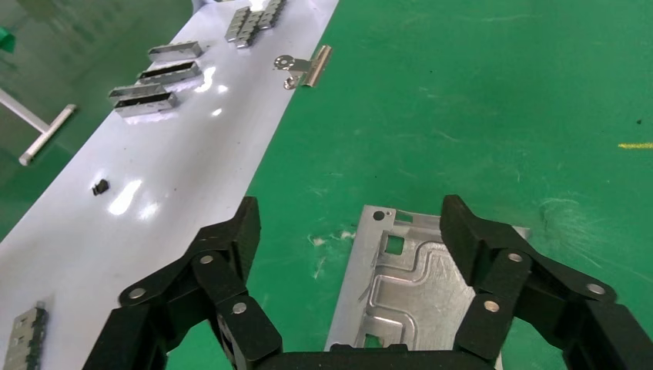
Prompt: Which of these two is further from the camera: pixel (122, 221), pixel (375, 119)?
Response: pixel (122, 221)

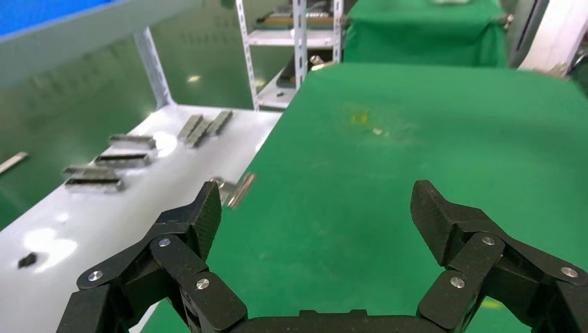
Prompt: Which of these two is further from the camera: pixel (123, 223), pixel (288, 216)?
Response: pixel (123, 223)

